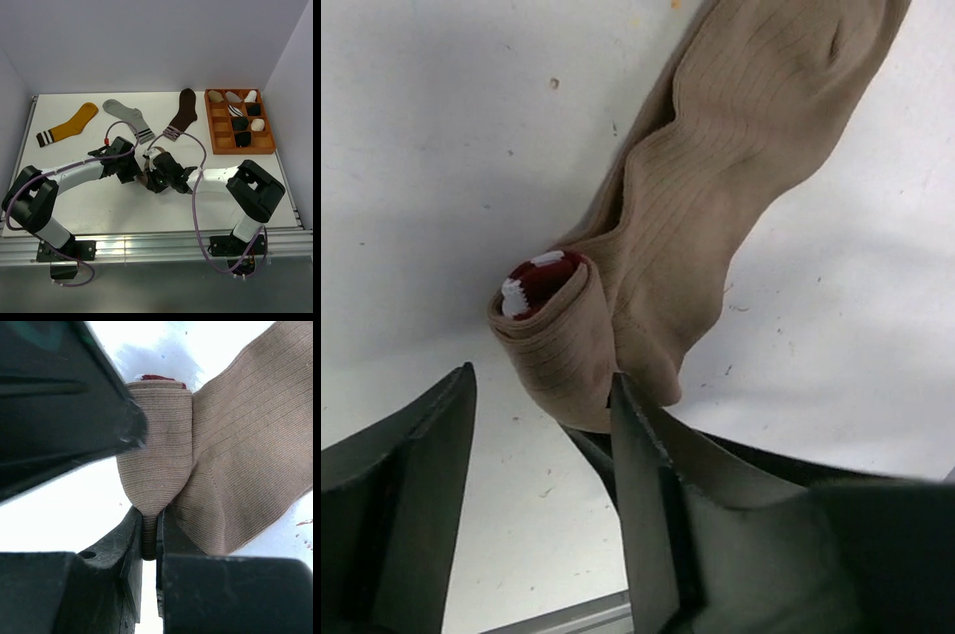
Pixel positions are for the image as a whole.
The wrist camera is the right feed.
I need to line up with the taupe sock at pixel <744, 158>. How far sideways? From here, 2.7 in right.
How far to go forward till I'm level with the taupe sock at pixel <744, 158>? Roughly 3.2 in.
